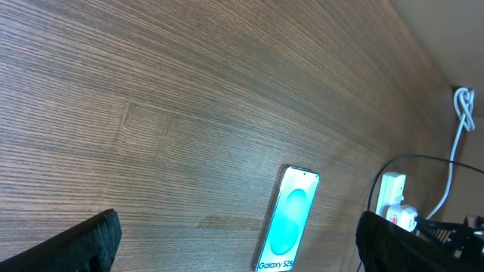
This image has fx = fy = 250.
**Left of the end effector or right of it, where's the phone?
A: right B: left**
A

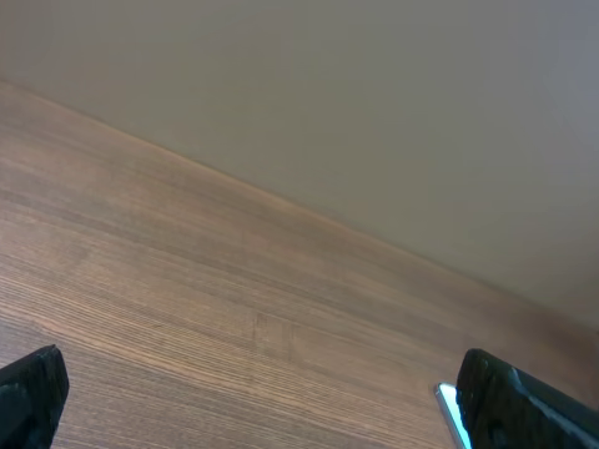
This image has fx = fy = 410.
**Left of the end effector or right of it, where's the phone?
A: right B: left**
A

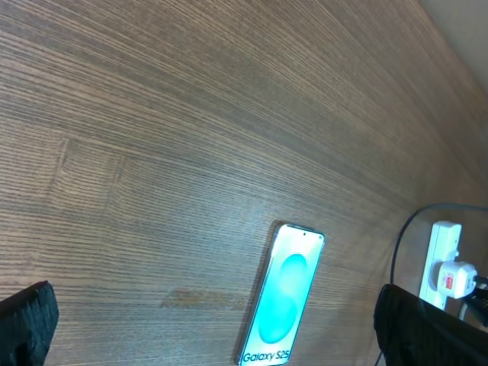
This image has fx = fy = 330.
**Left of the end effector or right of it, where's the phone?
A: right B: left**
A

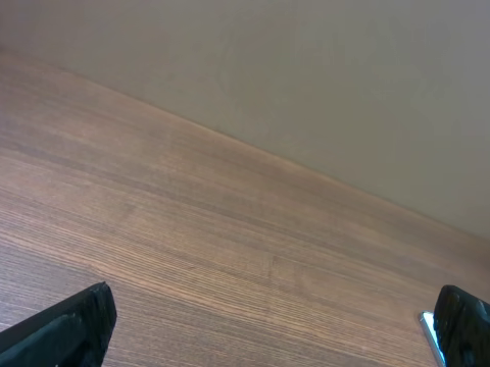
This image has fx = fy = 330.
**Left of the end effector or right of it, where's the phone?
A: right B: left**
A

